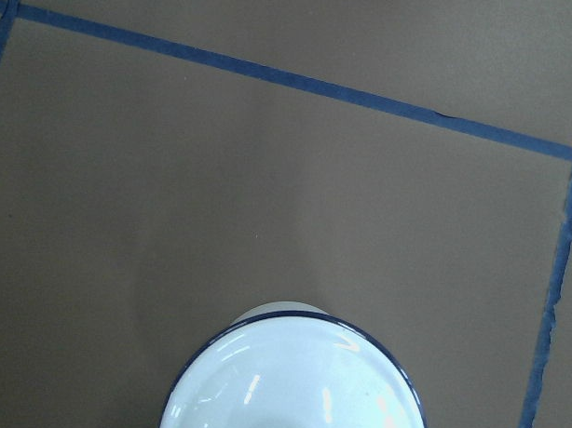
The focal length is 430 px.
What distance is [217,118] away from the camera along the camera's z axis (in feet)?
0.937

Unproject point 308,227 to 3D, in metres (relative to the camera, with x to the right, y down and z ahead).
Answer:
(0.015, 0.009, 0.281)

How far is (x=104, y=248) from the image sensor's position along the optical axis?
0.275m

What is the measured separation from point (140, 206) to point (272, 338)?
0.487 ft

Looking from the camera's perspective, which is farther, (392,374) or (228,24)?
(228,24)

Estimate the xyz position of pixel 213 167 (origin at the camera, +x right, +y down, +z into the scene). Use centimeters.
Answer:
(-4.7, -3.1, 28.3)

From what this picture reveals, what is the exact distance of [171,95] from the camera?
286 millimetres

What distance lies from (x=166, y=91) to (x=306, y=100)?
9.2 centimetres

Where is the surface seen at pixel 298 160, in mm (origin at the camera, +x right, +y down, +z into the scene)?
(8, -35, 285)

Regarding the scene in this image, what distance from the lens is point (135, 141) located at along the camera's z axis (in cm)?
28.2

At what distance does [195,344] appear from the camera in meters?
0.271

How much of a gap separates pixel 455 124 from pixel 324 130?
3.43 inches

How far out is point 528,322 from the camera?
0.280 m

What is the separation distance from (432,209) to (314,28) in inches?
5.70

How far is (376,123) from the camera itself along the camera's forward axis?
28.9cm

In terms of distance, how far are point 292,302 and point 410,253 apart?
0.272 ft

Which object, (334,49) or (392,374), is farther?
(334,49)

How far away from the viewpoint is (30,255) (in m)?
0.273

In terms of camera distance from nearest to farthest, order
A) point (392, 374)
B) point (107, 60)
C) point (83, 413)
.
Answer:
1. point (392, 374)
2. point (83, 413)
3. point (107, 60)

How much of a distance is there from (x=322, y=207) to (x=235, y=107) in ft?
0.289

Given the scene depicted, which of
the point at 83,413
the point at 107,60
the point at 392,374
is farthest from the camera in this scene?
the point at 107,60

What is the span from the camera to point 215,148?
0.284 m
